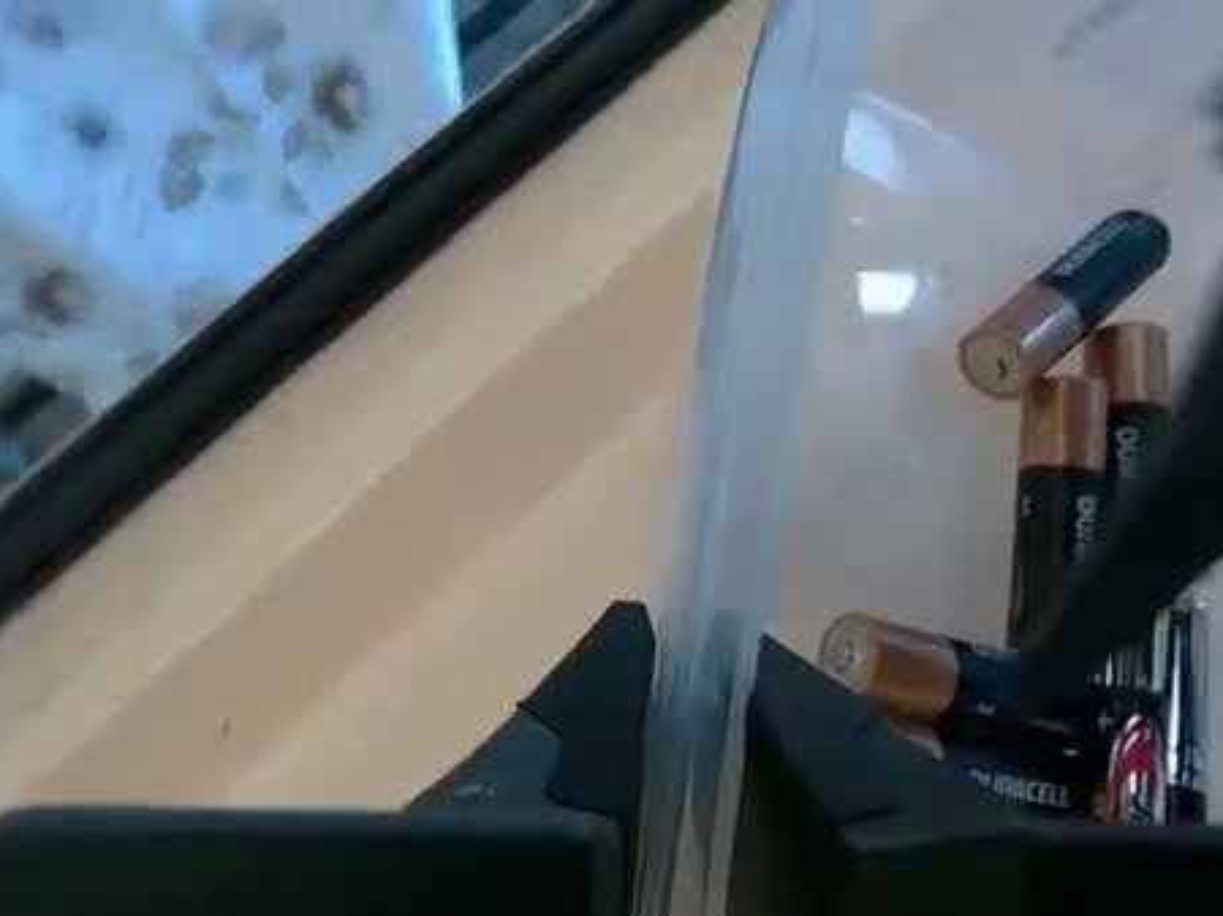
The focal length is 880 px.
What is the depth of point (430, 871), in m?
0.035
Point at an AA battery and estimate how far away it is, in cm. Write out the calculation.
Pixel: (1028, 335)
Edges: (1041, 274), (1089, 330)
Size in pixels = √((1089 - 1041)² + (330 - 274)²) = 74 px
Actual size ≈ 1.4 cm
Depth = focal length × actual size / size in pixels = 880 × 1.4 / 74 = 16.6 cm
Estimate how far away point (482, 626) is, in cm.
23.7
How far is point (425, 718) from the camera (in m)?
0.231
